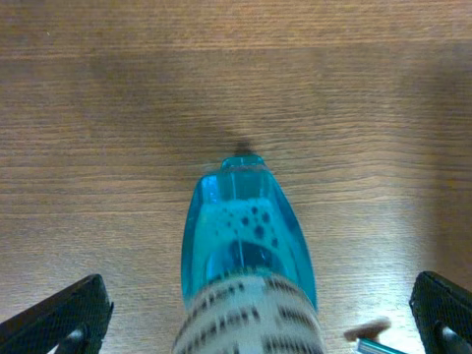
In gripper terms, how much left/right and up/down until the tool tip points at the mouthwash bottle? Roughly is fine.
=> 0 cm left / 2 cm up.
